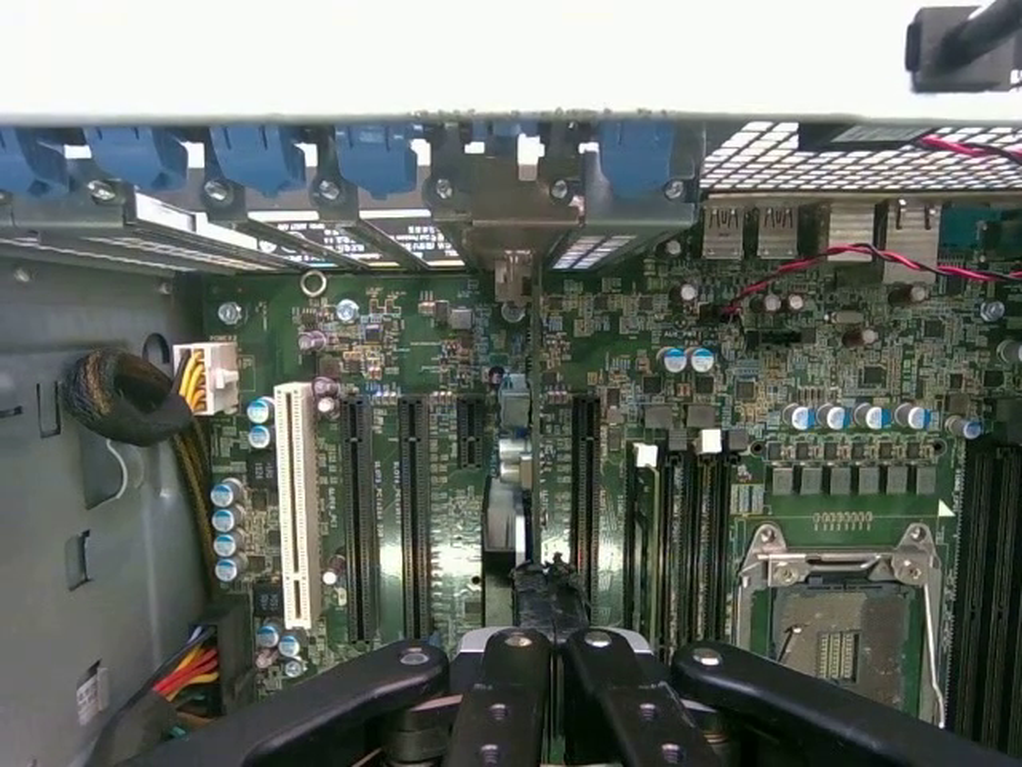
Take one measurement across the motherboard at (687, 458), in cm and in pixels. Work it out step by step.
True size: about 27.3 cm
Edges: (211, 439), (963, 470)
Size in the image = sqrt((963 - 211)^2 + (470 - 439)^2) = 753 px
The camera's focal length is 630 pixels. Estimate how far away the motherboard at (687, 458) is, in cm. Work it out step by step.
Depth = focal length * true size / size in the image = 630 * 27.3 / 753 = 22.8 cm
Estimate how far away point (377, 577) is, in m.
0.230
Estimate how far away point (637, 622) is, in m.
0.231
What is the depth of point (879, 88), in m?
0.071
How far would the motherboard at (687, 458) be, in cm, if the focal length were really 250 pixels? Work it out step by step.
Depth = focal length * true size / size in the image = 250 * 27.3 / 753 = 9.1 cm
